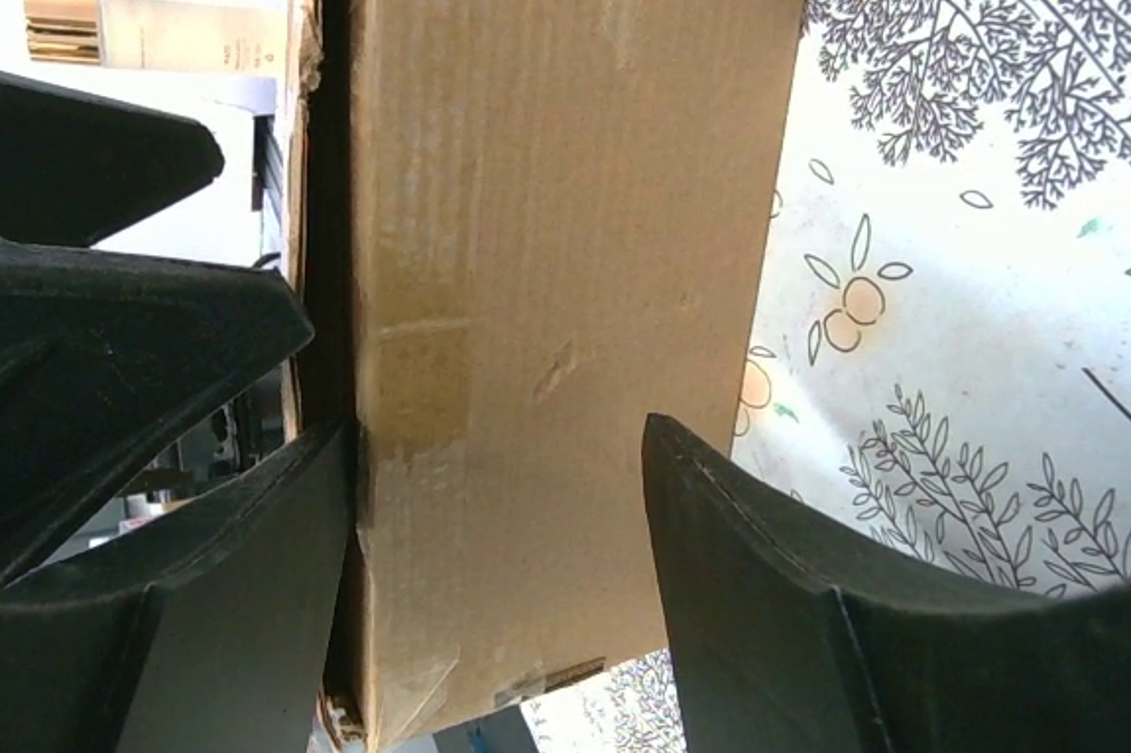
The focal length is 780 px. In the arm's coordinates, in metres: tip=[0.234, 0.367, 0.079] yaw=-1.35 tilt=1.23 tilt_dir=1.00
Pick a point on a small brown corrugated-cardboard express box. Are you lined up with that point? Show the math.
Small brown corrugated-cardboard express box: pixel (557, 34)
Spot straight below the gripper: (501, 432)
Offset right in the image ~ 0.011 m
Offset up in the image ~ 0.071 m
Image right, in the arm's axes = (cos(yaw), sin(yaw)) = (cos(-1.35), sin(-1.35)) = (0.219, -0.976)
Image up, in the arm's axes = (-sin(yaw), cos(yaw)) = (0.976, 0.219)
Move = offset right * image right + offset up * image up = 0.011 * (0.219, -0.976) + 0.071 * (0.976, 0.219) = (0.072, 0.005) m
Target = tip + move = (0.234, 0.367) + (0.072, 0.005) = (0.306, 0.372) m
Distance to move = sqrt(0.072**2 + 0.005**2) = 0.072 m
Lined up (within 0.02 m)? 0.072 >= 0.02, so no
